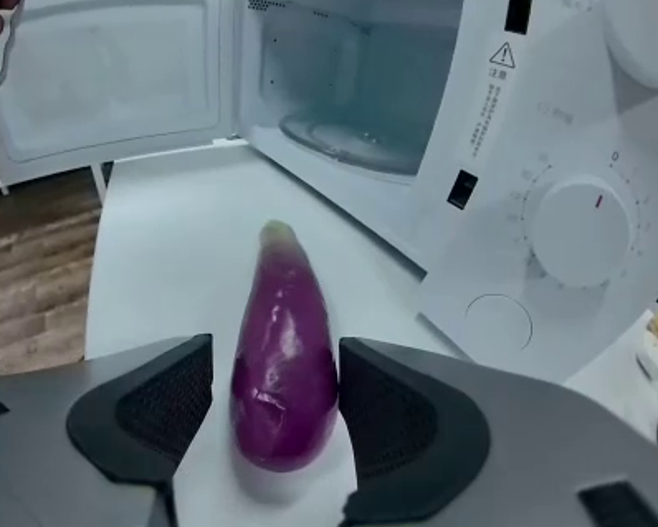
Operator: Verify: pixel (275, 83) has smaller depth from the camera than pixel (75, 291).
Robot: Yep.
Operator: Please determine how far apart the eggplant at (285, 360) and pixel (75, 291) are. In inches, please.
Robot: 54.6
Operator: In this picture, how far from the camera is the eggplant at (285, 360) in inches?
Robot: 3.5
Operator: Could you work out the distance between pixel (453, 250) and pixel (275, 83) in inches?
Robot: 14.1
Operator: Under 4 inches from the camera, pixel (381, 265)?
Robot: Nope.
